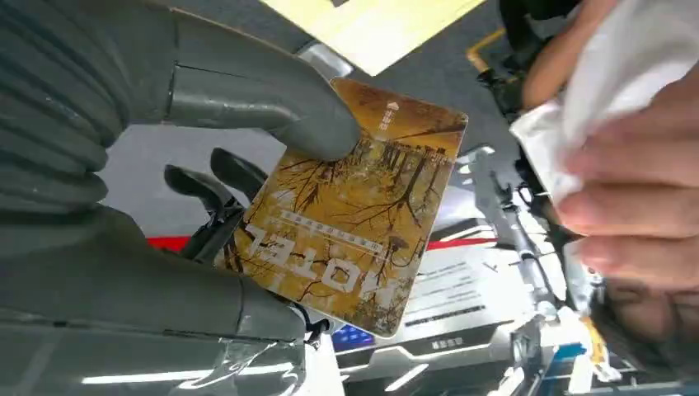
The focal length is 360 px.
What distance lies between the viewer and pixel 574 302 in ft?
5.658

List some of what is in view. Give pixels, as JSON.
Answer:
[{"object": "card", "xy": [354, 206]}]

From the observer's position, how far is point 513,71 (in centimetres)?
198.9

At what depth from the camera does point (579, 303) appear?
1715 mm

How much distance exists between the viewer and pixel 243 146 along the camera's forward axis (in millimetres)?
2084
